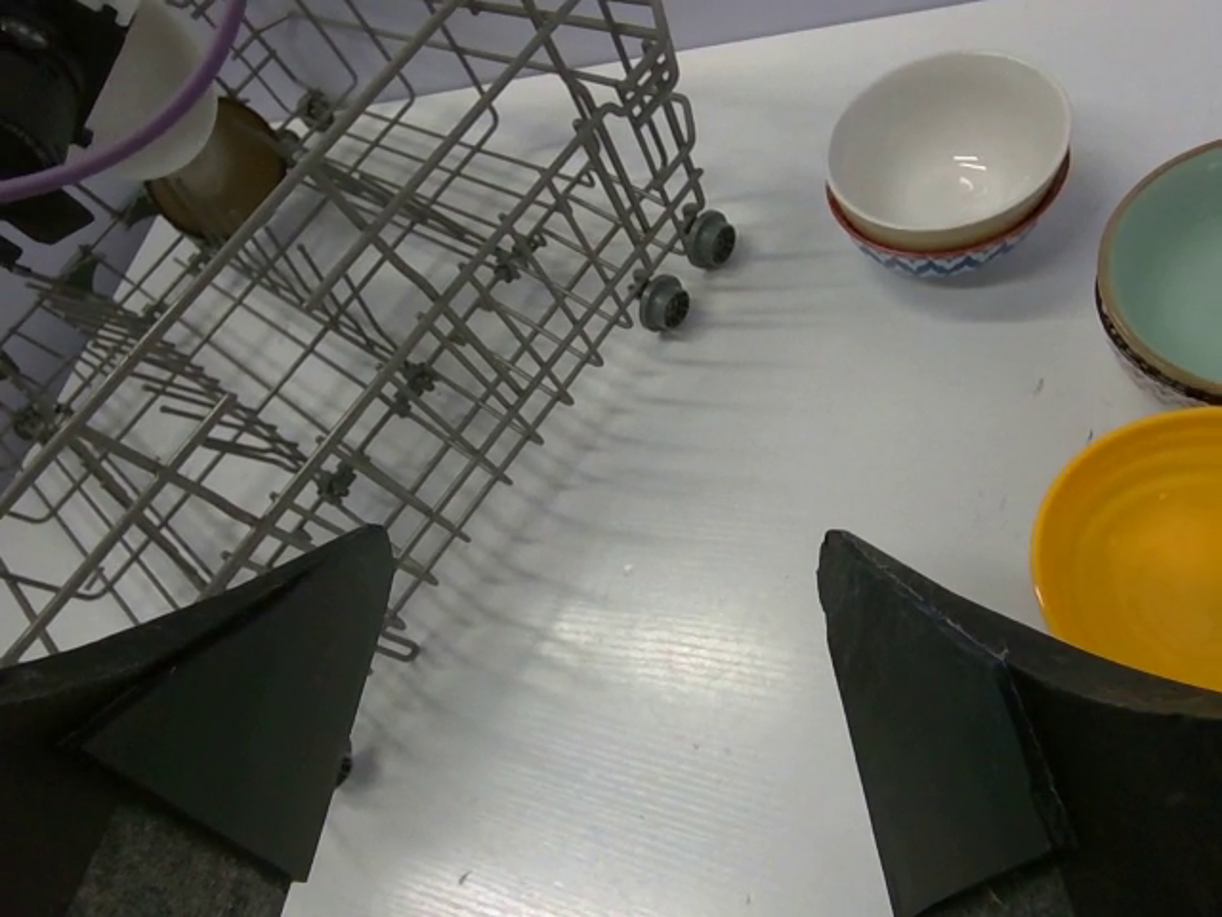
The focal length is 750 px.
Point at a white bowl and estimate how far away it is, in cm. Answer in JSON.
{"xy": [948, 151], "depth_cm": 41.6}
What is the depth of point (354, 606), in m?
0.13
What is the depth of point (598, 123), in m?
0.34
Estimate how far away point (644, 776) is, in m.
0.37
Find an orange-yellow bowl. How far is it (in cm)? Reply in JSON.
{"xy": [1127, 543], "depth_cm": 29.4}
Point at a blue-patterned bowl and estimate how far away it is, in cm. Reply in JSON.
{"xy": [930, 266], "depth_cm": 38.3}
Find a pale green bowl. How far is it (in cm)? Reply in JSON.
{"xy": [1159, 249], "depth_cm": 32.5}
